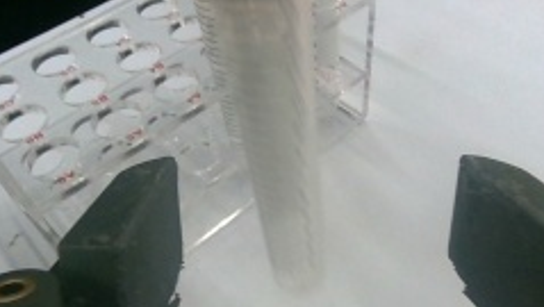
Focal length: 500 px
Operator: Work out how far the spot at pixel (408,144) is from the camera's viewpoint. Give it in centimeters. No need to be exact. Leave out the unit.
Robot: 24
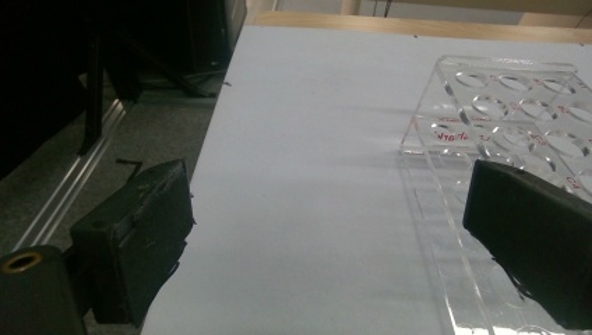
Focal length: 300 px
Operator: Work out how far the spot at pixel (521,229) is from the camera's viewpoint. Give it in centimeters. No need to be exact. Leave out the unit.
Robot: 8
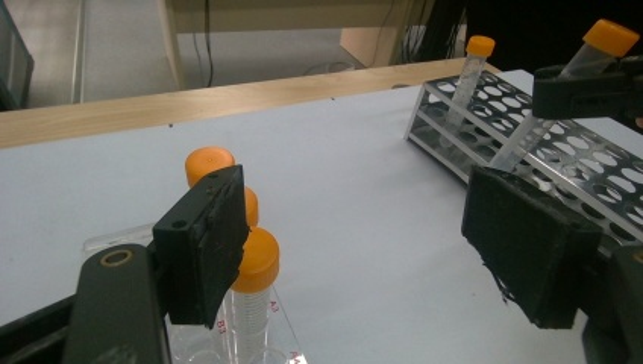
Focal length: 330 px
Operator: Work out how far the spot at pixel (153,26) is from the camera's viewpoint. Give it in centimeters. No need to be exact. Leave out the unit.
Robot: 223
